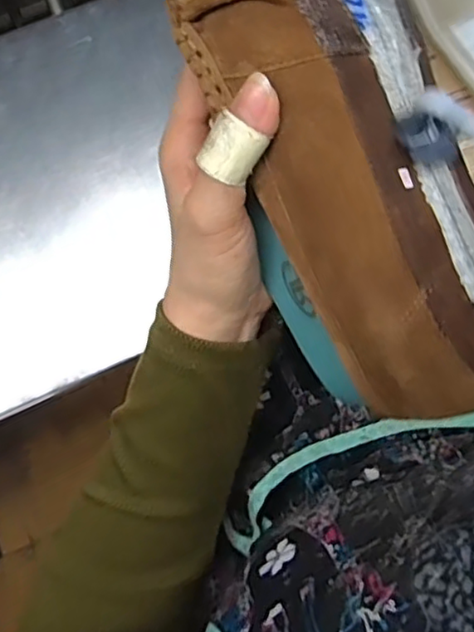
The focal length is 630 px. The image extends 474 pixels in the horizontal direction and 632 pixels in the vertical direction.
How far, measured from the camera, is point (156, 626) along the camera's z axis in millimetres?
336

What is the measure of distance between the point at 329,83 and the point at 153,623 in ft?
0.862

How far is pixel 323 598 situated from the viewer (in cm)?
22.4

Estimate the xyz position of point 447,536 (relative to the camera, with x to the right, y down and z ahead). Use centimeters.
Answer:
(7.1, 7.0, 21.9)

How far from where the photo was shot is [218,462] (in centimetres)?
31.8

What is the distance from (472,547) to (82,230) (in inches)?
11.54

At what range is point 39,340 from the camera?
16.46 inches

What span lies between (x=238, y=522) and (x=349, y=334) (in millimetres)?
191

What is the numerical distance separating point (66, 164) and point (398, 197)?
0.876ft

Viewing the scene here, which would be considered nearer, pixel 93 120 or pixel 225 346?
pixel 225 346

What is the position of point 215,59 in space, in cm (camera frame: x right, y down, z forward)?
(-0.9, -9.8, 22.7)

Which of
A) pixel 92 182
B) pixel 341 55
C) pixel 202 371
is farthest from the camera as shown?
pixel 92 182

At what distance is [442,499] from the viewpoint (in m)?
0.246

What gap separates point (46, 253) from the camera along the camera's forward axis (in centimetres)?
41.5

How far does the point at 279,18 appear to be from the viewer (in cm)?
20.8

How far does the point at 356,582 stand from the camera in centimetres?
21.8

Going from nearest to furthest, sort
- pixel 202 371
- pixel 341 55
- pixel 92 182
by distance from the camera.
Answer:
pixel 341 55
pixel 202 371
pixel 92 182

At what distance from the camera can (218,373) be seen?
0.939 ft

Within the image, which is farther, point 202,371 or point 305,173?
point 202,371

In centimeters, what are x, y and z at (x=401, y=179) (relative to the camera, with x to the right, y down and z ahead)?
(6.0, -5.0, 21.6)

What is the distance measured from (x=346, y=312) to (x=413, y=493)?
0.252 feet

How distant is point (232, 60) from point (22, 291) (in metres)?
0.248
